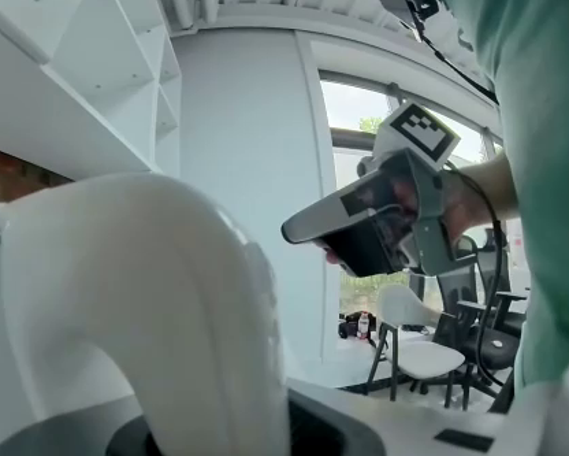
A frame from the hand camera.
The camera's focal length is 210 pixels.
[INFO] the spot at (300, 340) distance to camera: 114 centimeters
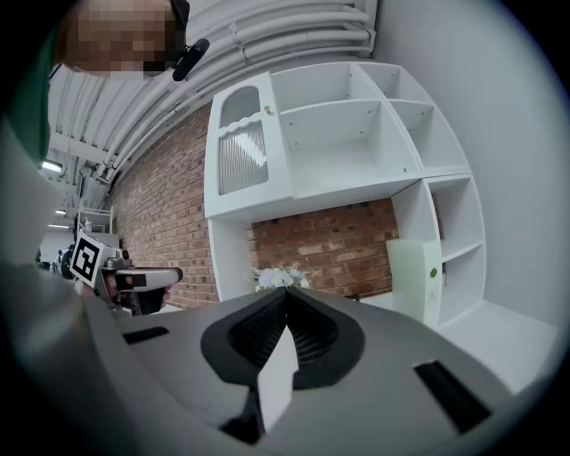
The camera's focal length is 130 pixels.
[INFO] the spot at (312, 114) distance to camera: 42 centimeters
